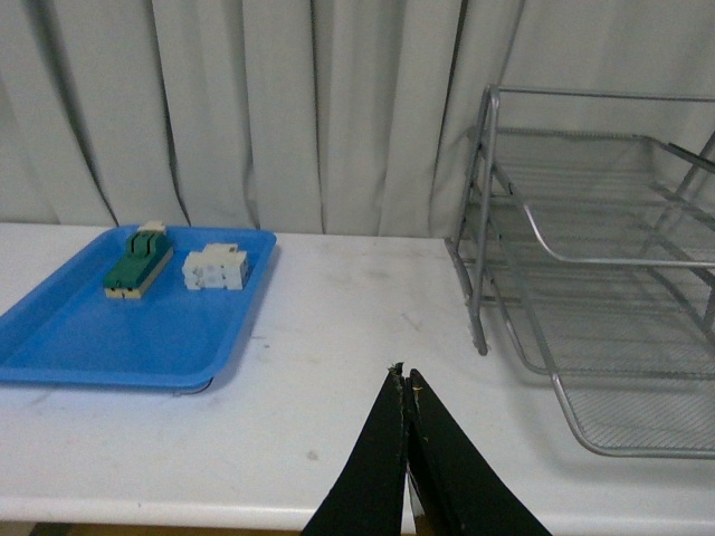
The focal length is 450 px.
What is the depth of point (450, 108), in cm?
61.5
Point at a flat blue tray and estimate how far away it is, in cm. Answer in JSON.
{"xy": [67, 347], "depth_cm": 49.2}
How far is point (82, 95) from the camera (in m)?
0.610
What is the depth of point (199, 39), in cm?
56.6
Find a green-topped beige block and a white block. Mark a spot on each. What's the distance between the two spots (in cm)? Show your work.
Green-topped beige block: at (137, 258), depth ≈ 61.1 cm
White block: at (216, 268), depth ≈ 58.3 cm
Gap across the image ≈ 11.8 cm
Depth gap = 61.1 - 58.3 = 2.8 cm
Distance = √(gap across the image² + depth gap²) = √(11.8² + 2.8²) = 12.1 cm
